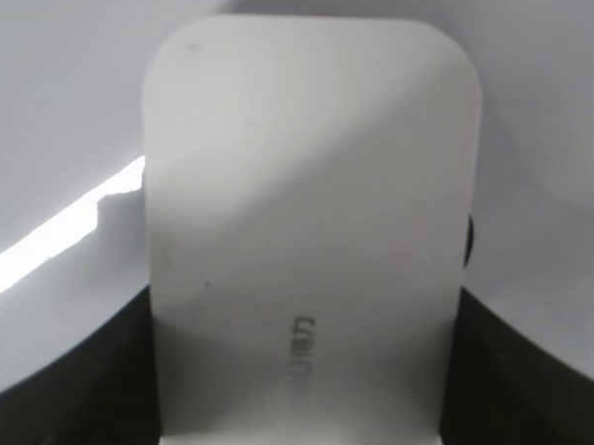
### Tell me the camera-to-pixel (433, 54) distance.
0.080 meters

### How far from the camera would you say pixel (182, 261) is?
0.090 meters

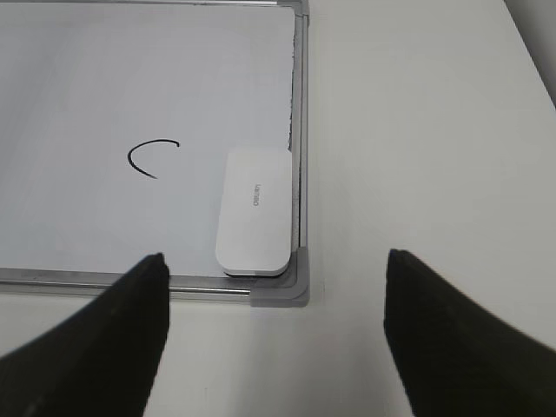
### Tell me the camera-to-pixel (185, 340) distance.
0.330 meters

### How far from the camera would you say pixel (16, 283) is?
0.354 meters

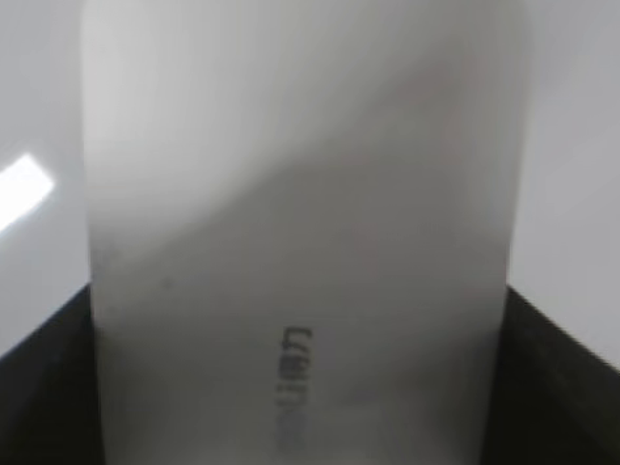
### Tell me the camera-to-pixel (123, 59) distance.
0.080 meters

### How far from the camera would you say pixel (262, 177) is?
0.085 meters

